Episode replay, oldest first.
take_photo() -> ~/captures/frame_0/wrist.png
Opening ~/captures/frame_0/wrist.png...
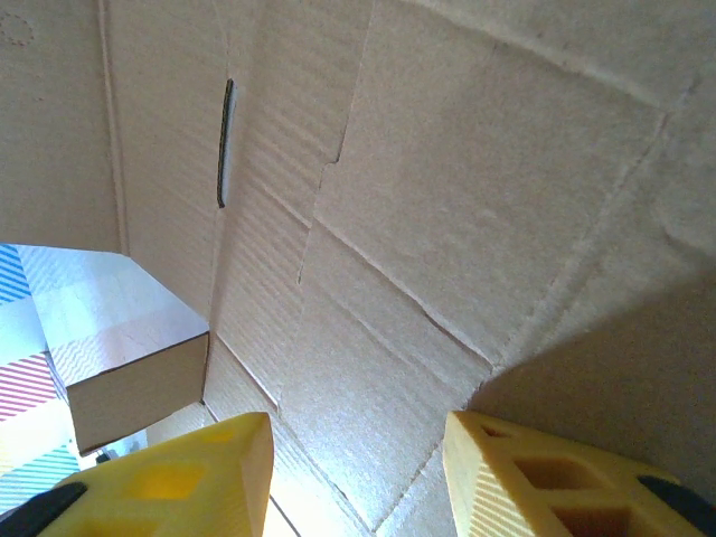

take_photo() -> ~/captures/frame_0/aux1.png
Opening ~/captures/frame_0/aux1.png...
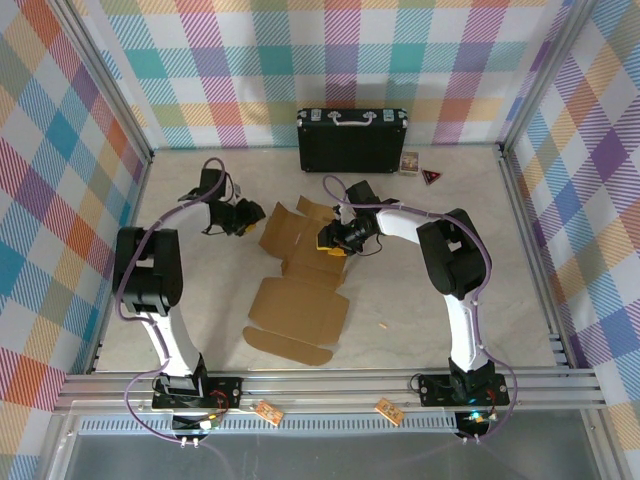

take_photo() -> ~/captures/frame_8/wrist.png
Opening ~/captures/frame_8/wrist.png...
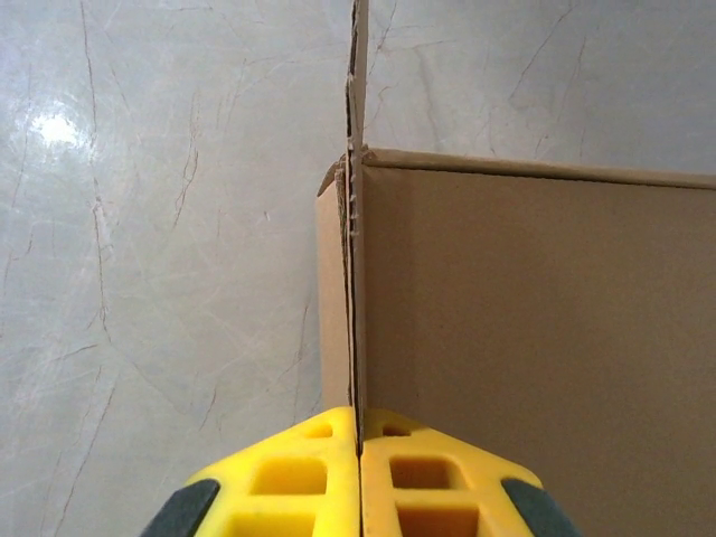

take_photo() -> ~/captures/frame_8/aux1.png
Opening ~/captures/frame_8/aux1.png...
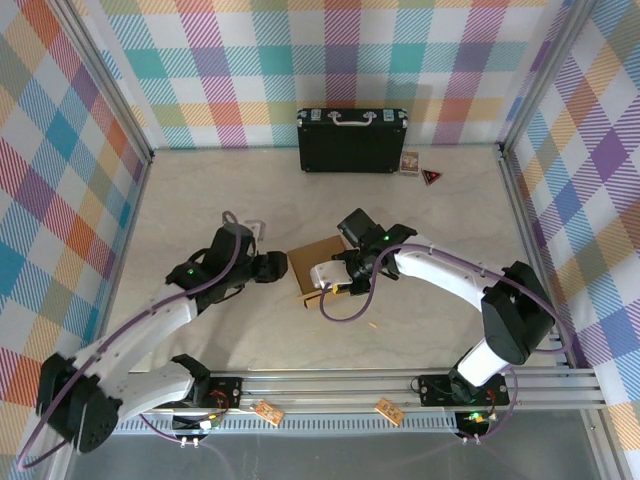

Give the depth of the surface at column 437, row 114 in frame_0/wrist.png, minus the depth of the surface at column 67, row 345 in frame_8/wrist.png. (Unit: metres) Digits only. -0.094
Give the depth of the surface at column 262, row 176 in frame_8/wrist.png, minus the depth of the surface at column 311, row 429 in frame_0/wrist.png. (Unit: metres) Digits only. 0.048
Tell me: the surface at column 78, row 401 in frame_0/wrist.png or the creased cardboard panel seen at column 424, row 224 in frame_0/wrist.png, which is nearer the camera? creased cardboard panel seen at column 424, row 224 in frame_0/wrist.png
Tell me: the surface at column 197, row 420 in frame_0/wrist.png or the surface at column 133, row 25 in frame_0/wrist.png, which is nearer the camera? surface at column 133, row 25 in frame_0/wrist.png
